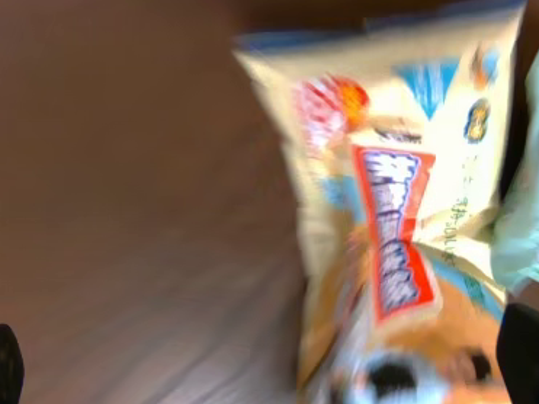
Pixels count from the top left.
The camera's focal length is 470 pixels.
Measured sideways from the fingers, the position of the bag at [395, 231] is 7.3 cm to the right.
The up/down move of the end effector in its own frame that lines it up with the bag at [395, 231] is 4.7 cm down.
